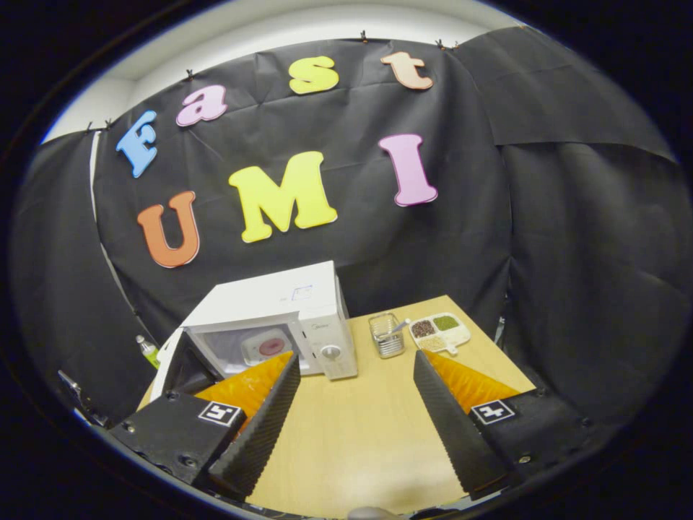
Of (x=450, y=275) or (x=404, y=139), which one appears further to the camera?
(x=450, y=275)

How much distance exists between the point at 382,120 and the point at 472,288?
88.1 cm

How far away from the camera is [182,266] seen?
73.7 cm

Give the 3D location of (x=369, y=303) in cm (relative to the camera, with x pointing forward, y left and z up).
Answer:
(92.2, -9.6, -20.2)

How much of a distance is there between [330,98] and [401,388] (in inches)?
41.93

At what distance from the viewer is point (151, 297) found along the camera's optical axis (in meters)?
0.73

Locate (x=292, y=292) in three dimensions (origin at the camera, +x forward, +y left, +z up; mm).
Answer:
(577, 139, -96)

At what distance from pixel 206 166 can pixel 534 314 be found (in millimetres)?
1519

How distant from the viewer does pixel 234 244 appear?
30.46 inches

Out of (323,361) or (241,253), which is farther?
(241,253)

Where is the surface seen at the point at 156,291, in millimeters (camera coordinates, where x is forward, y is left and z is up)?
(733, 821, -147)

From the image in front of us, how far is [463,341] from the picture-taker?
1.795 feet

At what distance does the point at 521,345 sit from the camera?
840mm

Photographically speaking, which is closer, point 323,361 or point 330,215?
point 323,361

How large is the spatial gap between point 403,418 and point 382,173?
2.720 ft

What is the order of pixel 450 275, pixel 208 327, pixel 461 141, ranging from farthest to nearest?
pixel 450 275 > pixel 461 141 > pixel 208 327

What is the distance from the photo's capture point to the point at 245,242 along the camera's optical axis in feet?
2.59

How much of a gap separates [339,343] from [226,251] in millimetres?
578

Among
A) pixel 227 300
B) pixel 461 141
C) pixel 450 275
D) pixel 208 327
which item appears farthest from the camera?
pixel 450 275

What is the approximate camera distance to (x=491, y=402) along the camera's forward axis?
2.58 inches

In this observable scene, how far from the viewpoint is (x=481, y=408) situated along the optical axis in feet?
0.21

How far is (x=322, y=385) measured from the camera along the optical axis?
0.52 metres

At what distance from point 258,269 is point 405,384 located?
665 mm
